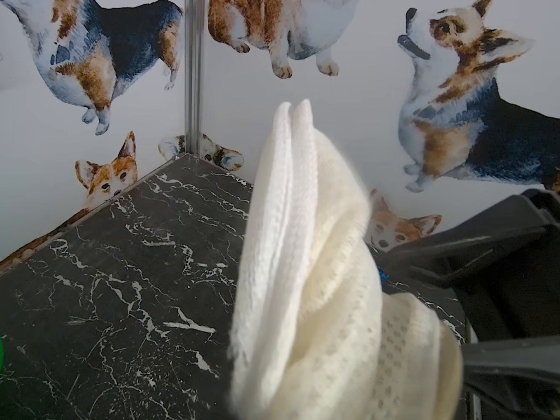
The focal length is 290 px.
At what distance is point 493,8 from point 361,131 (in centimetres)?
25.9

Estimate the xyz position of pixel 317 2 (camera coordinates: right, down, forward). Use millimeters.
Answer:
(66, -358, 530)

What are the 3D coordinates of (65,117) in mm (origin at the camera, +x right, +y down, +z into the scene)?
(-371, -149, 470)

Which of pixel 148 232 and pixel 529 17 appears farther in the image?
pixel 148 232

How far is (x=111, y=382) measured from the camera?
1.260ft

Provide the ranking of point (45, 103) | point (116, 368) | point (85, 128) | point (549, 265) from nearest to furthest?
point (549, 265)
point (116, 368)
point (45, 103)
point (85, 128)

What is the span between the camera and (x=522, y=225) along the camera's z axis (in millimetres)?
163

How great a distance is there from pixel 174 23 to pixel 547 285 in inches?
27.56

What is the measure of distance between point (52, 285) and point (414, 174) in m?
0.69

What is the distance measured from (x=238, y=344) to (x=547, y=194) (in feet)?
0.65

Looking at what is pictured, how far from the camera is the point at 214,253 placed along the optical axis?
57.0cm

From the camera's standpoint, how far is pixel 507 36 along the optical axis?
0.45 meters

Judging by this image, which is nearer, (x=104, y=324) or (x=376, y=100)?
(x=104, y=324)

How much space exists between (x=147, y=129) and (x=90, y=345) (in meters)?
0.44

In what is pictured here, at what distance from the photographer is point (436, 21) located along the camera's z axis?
18.75 inches

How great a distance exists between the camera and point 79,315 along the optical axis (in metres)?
0.43

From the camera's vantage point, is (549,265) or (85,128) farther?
(85,128)

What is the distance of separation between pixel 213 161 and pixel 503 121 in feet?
2.16

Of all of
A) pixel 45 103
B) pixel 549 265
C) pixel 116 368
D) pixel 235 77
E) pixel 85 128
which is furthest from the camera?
pixel 235 77

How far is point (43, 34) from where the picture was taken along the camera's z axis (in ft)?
1.27

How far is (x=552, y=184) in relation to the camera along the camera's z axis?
1.755 feet

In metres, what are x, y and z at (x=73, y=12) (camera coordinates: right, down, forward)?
(-0.319, -0.286, 0.412)

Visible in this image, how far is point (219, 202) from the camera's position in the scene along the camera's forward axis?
0.68 m
